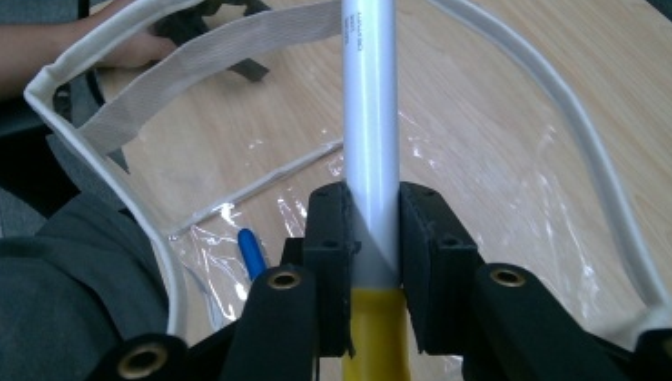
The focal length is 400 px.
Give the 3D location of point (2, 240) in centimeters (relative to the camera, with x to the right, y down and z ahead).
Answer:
(-34.3, 5.1, 40.4)

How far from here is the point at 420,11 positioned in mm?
453

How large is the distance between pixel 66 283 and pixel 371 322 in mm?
356

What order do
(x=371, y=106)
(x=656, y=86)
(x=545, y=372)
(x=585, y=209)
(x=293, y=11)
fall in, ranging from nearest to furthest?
(x=545, y=372) < (x=371, y=106) < (x=293, y=11) < (x=585, y=209) < (x=656, y=86)

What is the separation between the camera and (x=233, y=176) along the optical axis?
378mm

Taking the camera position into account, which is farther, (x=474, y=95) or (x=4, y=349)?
(x=474, y=95)

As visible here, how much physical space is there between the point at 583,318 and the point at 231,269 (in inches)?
11.62

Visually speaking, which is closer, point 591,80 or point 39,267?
point 39,267

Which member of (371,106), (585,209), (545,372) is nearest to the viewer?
(545,372)

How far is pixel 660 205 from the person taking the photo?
352 mm

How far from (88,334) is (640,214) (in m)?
0.484

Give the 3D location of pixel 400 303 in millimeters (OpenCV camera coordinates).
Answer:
(17, 30, 103)

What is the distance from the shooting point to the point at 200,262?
13.64 inches

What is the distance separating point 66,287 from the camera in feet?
1.129

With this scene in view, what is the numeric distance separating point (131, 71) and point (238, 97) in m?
0.128

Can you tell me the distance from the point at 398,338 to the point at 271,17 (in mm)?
214

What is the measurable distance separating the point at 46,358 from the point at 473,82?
1.465 feet

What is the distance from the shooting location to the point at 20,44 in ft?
1.223

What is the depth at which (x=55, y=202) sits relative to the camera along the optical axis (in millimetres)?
544

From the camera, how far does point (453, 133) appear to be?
1.275 ft

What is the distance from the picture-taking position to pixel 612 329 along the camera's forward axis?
0.312 metres

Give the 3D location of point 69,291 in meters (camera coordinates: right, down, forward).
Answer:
(-0.231, 0.088, 0.341)

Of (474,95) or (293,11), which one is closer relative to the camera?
(293,11)
